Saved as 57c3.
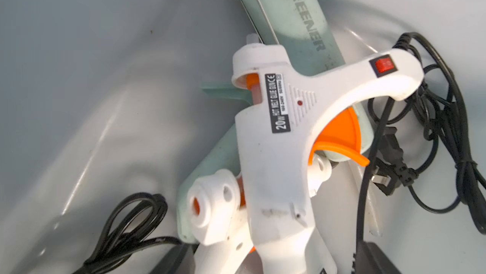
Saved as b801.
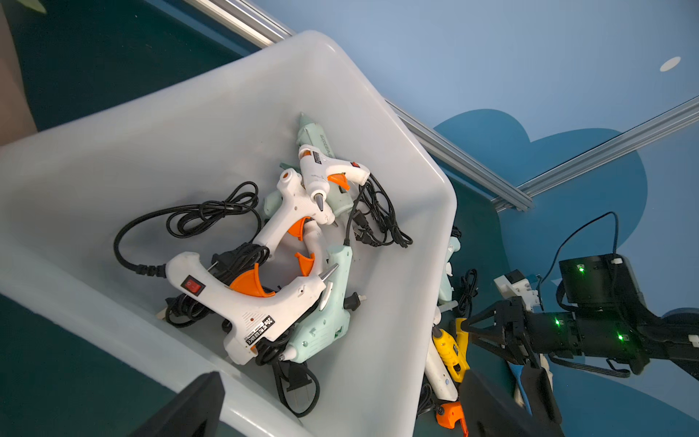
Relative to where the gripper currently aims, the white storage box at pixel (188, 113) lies 122mm to the left and 81mm up.
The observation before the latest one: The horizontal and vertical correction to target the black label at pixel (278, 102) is 0mm to the left and 28mm up.
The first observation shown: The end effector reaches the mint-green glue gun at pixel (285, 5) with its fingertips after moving 4mm to the right, 68mm up and 91mm forward.
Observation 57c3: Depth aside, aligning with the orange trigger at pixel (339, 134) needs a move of 33mm to the right and 9mm up.
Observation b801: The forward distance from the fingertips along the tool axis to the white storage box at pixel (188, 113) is 148mm.
